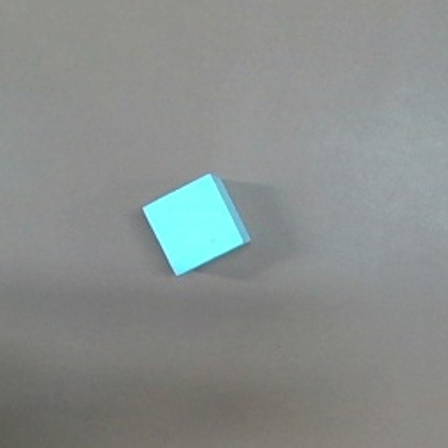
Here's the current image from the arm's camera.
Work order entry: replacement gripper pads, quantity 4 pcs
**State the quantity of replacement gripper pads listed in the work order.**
4 pcs

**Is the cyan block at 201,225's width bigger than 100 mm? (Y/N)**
N

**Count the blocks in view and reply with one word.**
One

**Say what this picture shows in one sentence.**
A bright cyan block sits on a plain grey-brown surface.

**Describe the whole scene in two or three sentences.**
A single light blue block with a square face rests at an angle on a plain, dull grey-brown surface. Soft shadows fall beside it and across the lower part of the view. Nothing else is on the surface.

